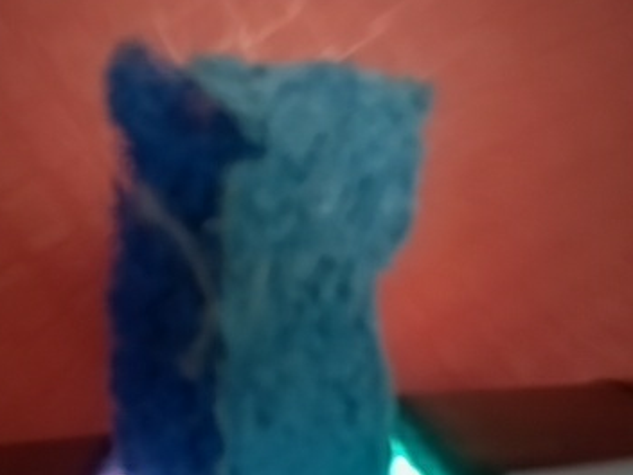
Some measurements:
Query: what is distance of the spot at pixel (20,382) to the camera
Use centimeters. A rough figure will do. Digits only.
Result: 8
Query: What's the camera's distance to the spot at pixel (594,184)? Use centimeters. A rough figure will do. Digits only.
Result: 9
Query: i need the depth for the spot at pixel (531,11)
Use centimeters. A rough figure will do. Digits only.
Result: 9
Query: Estimate how far from the lens the spot at pixel (565,285) is. Use centimeters. A rough figure will do. Digits only.
Result: 9
Query: Checking: how far is the spot at pixel (585,177) from my camera right now? Use centimeters. A rough figure will do. Digits only.
Result: 9
